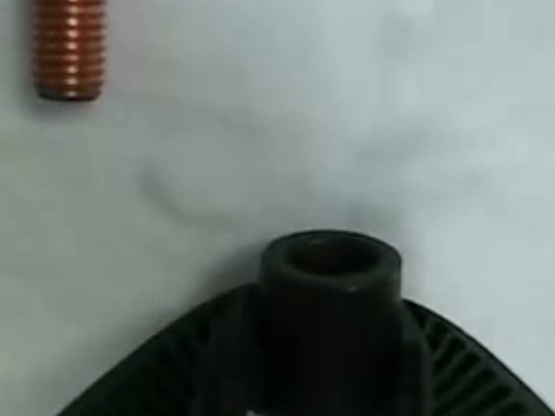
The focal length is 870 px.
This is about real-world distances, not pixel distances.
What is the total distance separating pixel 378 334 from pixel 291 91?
36 mm

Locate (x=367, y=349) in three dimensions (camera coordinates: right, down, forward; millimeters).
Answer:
(12, 19, 113)

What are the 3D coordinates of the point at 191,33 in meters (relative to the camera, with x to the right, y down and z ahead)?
(-0.012, -0.024, 0.122)

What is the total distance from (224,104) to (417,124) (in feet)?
0.090

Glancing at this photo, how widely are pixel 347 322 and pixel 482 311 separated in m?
0.025

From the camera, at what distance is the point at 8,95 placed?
12.5 cm

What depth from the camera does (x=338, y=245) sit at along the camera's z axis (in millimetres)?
120

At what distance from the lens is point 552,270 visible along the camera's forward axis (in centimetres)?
12.3

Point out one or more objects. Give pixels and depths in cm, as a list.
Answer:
- black sleeve (330, 390): 11.4 cm

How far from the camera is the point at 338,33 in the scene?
120 millimetres

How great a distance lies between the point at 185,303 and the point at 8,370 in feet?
0.091

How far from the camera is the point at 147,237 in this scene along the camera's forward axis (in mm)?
126

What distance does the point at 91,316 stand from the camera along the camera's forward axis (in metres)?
0.129

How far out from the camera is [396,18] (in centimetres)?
11.9

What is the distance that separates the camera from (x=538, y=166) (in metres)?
0.121
